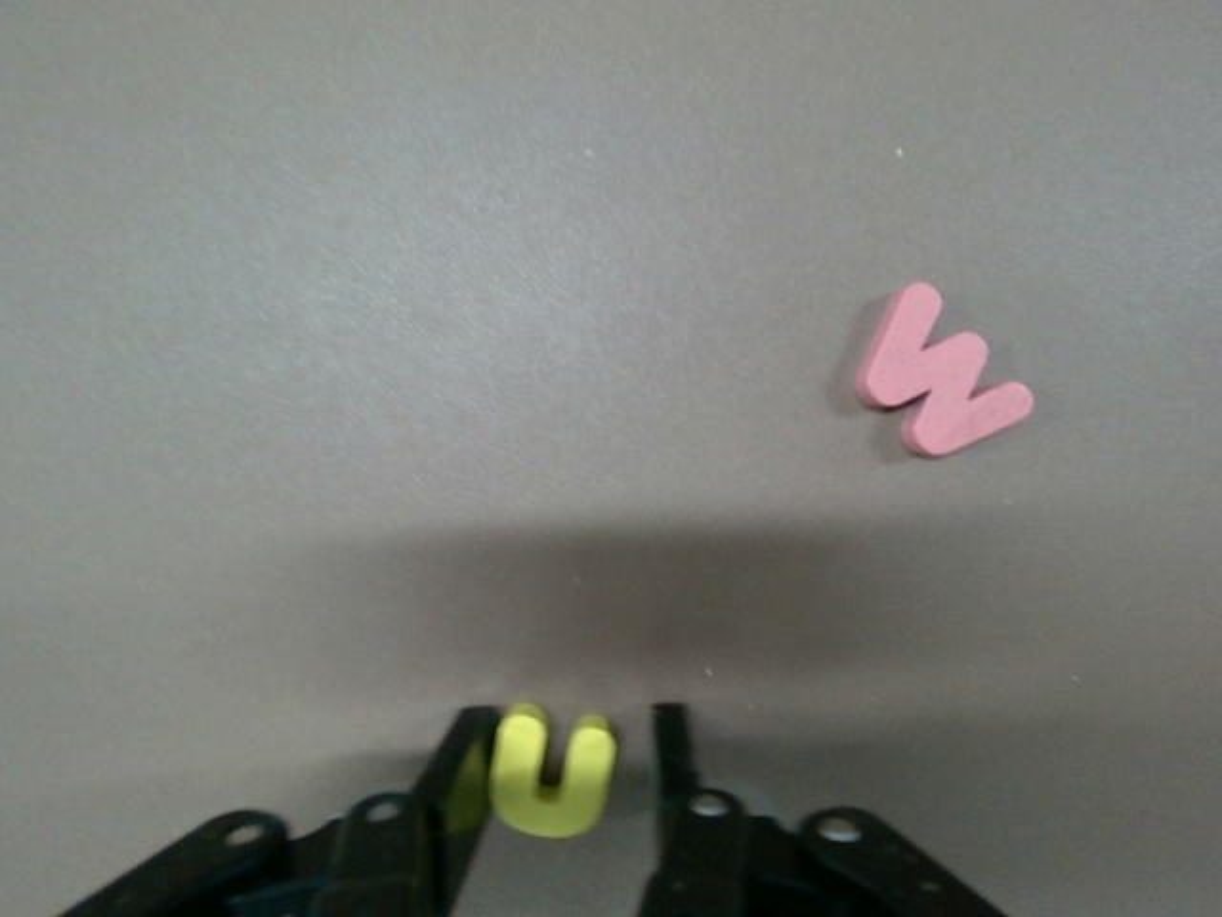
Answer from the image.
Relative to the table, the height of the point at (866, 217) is zero inches.
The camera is six inches above the table.
